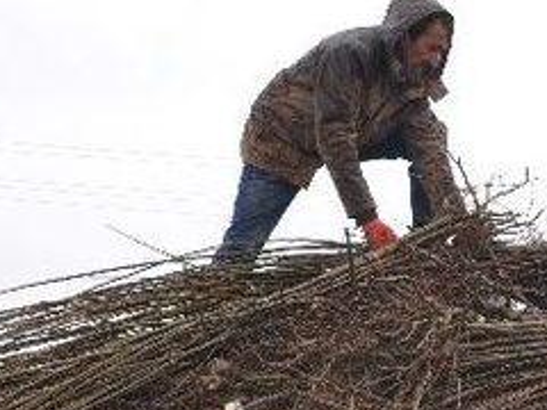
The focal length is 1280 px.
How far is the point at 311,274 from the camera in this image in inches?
182

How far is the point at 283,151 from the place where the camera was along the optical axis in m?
5.70

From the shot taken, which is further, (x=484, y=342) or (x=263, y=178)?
(x=263, y=178)

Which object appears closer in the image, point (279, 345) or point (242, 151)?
point (279, 345)

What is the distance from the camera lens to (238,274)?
4558mm

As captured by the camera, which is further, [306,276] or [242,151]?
[242,151]

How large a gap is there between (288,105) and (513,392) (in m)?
2.10

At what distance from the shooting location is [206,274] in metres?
4.54

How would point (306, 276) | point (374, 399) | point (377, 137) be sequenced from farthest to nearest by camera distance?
point (377, 137)
point (306, 276)
point (374, 399)

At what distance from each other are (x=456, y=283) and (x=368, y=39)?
4.68ft

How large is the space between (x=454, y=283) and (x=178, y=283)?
0.96m

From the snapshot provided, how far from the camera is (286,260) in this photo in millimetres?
4643

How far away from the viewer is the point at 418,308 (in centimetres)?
423

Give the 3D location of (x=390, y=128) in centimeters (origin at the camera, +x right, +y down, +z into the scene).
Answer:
(51, -33, 562)

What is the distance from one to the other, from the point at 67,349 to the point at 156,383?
41 cm

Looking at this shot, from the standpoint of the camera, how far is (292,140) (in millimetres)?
5683

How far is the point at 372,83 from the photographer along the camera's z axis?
5.51 m

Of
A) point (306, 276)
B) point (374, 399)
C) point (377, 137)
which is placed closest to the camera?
point (374, 399)

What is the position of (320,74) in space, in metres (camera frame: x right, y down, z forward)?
(0.20, -0.54, 5.42)

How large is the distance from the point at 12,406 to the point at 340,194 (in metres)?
1.71

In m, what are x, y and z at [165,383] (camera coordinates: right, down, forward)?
(-0.34, 0.57, 4.14)

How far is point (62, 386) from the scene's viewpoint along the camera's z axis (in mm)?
4117

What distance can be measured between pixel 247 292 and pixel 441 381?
0.86m
